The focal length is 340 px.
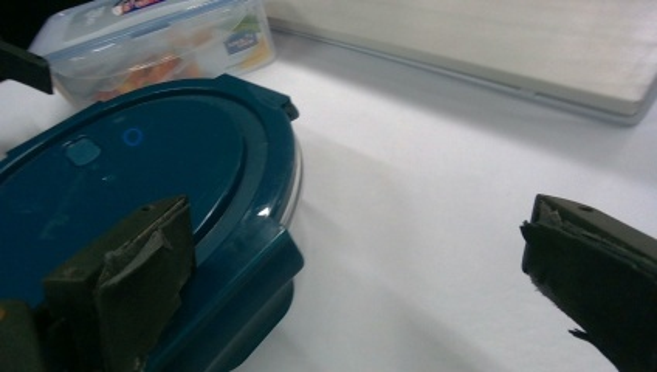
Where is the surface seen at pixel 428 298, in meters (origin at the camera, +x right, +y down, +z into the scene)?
(0.045, 0.050, 0.150)

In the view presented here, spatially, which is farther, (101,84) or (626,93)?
(101,84)

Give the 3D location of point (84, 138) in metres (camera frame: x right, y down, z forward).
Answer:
(-0.120, -0.023, 0.165)

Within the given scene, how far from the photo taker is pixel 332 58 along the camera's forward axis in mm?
306

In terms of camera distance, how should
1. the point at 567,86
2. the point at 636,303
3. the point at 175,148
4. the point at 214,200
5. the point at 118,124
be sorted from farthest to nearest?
the point at 567,86
the point at 118,124
the point at 175,148
the point at 214,200
the point at 636,303

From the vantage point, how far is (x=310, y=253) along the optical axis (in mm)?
176

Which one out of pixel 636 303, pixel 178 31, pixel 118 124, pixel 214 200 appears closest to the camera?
pixel 636 303

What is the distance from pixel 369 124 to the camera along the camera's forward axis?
235 mm

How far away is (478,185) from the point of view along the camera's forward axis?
18.5 centimetres

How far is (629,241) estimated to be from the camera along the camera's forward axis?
0.06 m

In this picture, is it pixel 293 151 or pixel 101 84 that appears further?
pixel 101 84

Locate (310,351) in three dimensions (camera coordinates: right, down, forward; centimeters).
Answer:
(-0.7, 7.1, 14.4)

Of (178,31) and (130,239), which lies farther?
(178,31)

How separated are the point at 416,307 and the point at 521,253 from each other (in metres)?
0.06

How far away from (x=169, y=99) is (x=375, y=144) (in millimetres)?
124

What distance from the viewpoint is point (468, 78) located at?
24.2 centimetres

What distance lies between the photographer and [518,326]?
0.14m

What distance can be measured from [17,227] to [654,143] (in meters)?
0.30

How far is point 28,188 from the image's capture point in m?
0.14

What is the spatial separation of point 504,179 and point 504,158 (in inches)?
0.62

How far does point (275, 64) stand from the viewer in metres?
0.32

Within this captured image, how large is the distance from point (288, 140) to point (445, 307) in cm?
9.8
